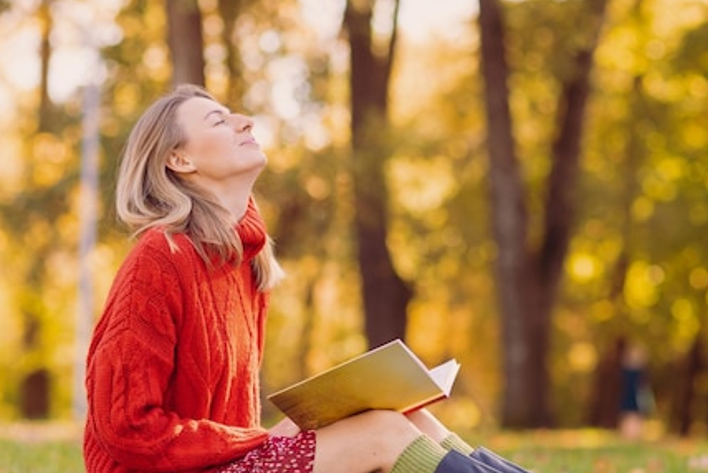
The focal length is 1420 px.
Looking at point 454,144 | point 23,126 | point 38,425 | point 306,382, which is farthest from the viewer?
point 23,126

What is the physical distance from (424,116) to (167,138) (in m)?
21.3

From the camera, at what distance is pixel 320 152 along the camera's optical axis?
63.2ft

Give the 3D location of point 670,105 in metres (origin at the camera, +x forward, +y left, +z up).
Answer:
(28.76, -6.41, 2.66)

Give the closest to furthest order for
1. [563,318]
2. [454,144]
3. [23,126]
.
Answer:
[454,144] → [23,126] → [563,318]

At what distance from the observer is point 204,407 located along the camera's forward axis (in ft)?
13.1

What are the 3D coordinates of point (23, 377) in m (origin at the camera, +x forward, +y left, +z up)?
(30.27, 7.03, -3.01)

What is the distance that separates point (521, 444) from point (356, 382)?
24.0ft

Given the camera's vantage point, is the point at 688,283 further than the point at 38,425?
Yes

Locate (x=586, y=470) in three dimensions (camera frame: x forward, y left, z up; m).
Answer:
(7.51, -1.23, -1.24)

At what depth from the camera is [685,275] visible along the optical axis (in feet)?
98.4

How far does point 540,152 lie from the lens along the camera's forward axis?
1093 inches

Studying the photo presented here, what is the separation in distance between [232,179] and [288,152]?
15.8 meters

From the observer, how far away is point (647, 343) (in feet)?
105

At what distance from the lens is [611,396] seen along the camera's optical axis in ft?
101

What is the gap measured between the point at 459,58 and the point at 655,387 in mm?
15406

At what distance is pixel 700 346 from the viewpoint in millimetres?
33248

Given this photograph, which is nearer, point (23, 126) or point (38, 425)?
point (38, 425)

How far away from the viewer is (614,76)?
30.3 metres

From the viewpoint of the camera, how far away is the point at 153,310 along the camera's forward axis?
3853mm

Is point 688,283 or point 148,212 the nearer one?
point 148,212

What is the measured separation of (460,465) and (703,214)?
24.9 meters

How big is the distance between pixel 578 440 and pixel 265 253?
11.1 metres
